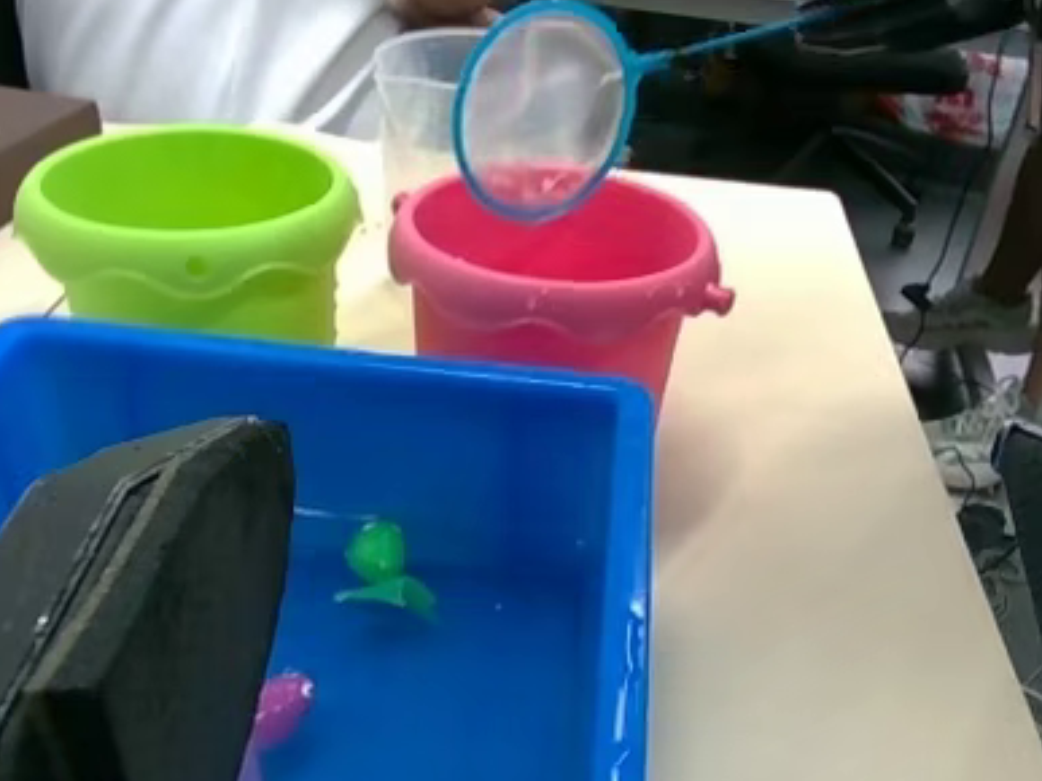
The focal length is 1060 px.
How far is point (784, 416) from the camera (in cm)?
43.6
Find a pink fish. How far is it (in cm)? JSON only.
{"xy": [289, 693], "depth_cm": 27.2}
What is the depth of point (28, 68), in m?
0.890
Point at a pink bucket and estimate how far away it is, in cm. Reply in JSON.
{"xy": [588, 289], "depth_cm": 32.0}
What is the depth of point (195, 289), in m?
0.329
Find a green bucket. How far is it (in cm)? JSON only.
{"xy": [254, 238], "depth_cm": 33.4}
